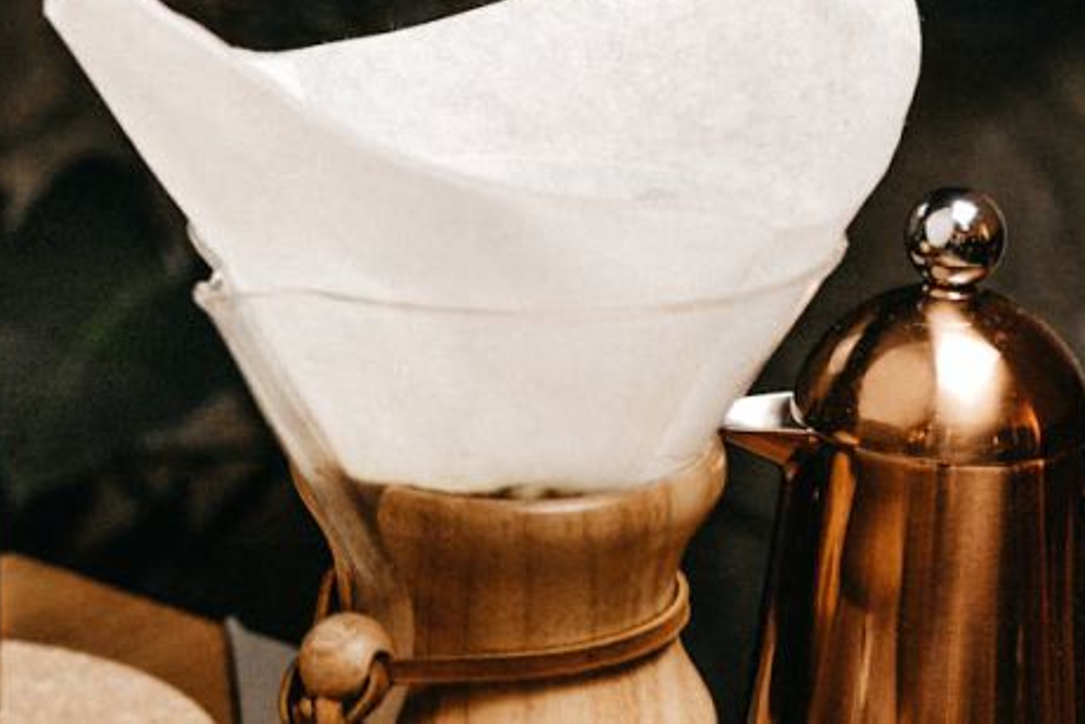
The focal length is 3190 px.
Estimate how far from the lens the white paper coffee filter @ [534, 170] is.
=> The camera is 65.5 cm from the white paper coffee filter @ [534, 170].
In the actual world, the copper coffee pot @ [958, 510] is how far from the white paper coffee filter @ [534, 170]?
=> I'd say 10.8 cm.
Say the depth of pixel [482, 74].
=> The depth is 66.7 cm.
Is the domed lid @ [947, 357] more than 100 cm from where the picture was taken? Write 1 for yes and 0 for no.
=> 0
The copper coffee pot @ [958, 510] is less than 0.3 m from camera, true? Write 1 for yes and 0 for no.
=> 0
